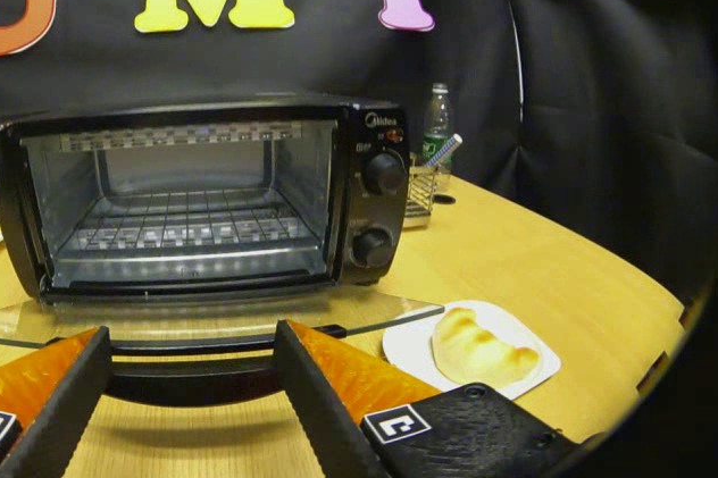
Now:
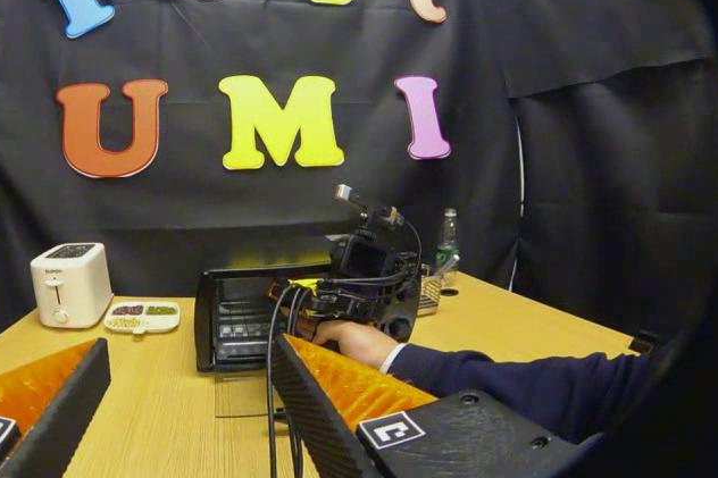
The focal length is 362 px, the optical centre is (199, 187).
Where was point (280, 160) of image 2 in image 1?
[208, 20]
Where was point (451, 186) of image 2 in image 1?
[437, 68]
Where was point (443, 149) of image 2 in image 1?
[425, 22]
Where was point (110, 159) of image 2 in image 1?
[1, 35]
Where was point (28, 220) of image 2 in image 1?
out of view
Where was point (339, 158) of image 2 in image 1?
[287, 19]
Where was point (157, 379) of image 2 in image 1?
out of view
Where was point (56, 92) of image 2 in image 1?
out of view
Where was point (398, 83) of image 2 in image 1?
out of view
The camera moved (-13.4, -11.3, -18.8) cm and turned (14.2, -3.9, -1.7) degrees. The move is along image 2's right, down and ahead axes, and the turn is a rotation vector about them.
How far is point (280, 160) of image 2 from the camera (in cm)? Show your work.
In image 1: (208, 20)
Lens distortion: too large to triangulate
Estimated depth: about 88.8 cm
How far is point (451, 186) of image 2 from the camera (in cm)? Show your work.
In image 1: (437, 68)
Lens distortion: too large to triangulate
Estimated depth: about 88.5 cm
